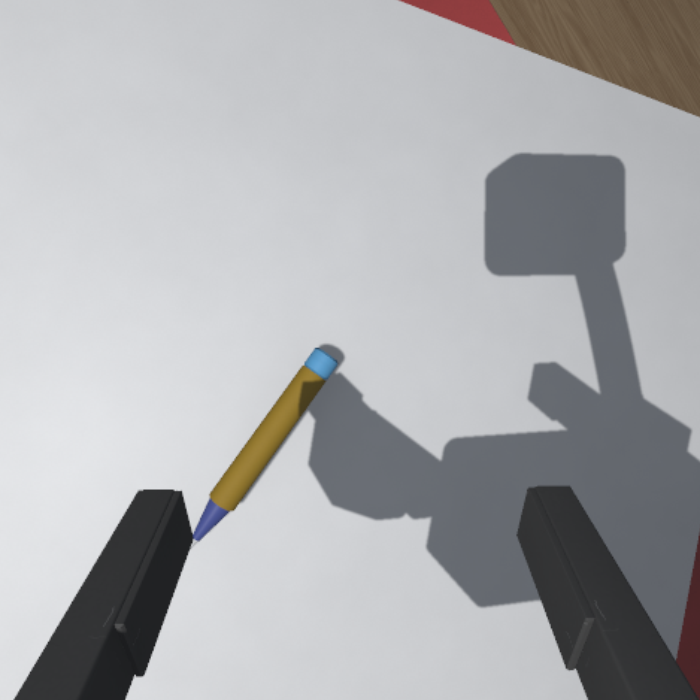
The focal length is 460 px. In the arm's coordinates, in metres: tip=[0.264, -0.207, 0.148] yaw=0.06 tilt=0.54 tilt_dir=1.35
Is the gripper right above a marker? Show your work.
Marker: pixel (266, 441)
Where the gripper would land: (319, 436)
Error right in the picture ≈ -0.024 m
Error up in the picture ≈ 0.001 m
Picture right, in the arm's axes = (cos(yaw), sin(yaw)) = (cos(0.06), sin(0.06)) = (0.998, 0.060)
Picture up, in the arm's axes = (-sin(yaw), cos(yaw)) = (-0.060, 0.998)
Move = error right × picture right + error up × picture up = -0.024 × (0.998, 0.060) + 0.001 × (-0.060, 0.998) = (-0.024, 0.000) m
New position = tip + move = (0.264, -0.207) + (-0.024, 0.000) = (0.240, -0.207) m
Length of the move = √((-0.024)² + 0.000²) = 0.024 m
Lined up (within 0.02 m)? 0.024 ≥ 0.02, so no
